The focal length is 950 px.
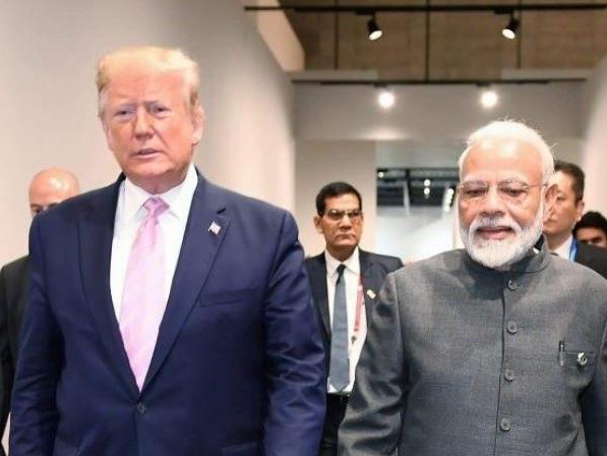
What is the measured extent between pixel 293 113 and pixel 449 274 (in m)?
10.5

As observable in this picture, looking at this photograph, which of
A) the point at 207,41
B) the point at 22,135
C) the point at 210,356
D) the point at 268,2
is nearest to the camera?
the point at 210,356

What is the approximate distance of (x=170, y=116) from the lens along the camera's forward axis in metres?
2.04

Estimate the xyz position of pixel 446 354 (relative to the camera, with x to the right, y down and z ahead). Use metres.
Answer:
(0.32, 0.28, 2.09)

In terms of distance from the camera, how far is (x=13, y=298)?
3.58 metres

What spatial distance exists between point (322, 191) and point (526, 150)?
2903 mm

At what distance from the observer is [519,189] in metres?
2.11

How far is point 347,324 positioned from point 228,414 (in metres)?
2.49

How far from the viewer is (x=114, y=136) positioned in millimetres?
2056

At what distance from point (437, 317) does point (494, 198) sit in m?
0.29

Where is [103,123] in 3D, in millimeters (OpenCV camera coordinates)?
(-443, -231, 2118)

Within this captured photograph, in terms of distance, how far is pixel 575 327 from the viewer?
81.4 inches

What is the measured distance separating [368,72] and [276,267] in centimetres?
1040

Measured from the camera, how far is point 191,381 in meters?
1.98

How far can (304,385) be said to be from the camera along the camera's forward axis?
81.3 inches

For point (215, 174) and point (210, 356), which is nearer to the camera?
point (210, 356)

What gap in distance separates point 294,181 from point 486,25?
3.59 metres

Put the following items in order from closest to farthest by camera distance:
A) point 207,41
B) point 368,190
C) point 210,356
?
1. point 210,356
2. point 207,41
3. point 368,190

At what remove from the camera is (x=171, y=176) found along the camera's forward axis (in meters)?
2.10

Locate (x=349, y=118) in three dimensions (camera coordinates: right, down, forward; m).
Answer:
(0.60, -1.44, 12.49)

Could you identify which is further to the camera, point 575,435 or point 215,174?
point 215,174

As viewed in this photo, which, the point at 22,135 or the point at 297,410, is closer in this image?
the point at 297,410

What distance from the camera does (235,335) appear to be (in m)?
2.02
